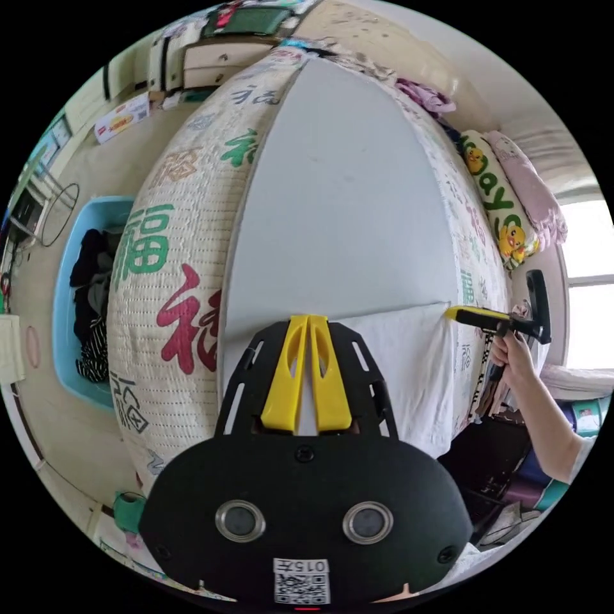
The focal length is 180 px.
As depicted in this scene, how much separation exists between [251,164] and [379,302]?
23.8 cm

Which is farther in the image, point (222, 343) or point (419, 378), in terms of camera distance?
point (419, 378)

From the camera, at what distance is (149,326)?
0.423 ft

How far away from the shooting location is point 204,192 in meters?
0.154

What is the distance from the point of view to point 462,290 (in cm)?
33.3

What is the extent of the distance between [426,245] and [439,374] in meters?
0.228

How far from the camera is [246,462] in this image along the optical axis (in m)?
0.042

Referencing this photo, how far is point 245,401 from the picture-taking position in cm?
6.6

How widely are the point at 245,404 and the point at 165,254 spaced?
16.6 centimetres

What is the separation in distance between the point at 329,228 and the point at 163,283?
0.183 metres

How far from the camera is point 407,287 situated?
22.8 cm

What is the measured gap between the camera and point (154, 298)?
0.132m

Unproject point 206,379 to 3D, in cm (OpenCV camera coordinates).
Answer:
(-9.7, 6.3, 14.7)

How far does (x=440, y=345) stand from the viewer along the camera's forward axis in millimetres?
258

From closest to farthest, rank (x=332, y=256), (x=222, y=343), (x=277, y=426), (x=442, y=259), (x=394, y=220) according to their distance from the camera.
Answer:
1. (x=277, y=426)
2. (x=222, y=343)
3. (x=332, y=256)
4. (x=394, y=220)
5. (x=442, y=259)

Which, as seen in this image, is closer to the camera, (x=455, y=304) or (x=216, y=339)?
(x=216, y=339)

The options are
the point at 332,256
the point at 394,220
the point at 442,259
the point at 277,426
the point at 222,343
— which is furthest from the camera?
the point at 442,259

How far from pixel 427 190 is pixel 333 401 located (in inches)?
18.28

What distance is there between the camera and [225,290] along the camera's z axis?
15.3 centimetres

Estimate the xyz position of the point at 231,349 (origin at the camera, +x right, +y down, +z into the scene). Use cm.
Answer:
(-6.8, 3.2, 14.5)

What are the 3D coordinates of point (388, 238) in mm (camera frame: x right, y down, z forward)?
(109, -103, 221)

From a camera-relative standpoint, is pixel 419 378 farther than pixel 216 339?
Yes

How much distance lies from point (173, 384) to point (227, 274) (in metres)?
0.119
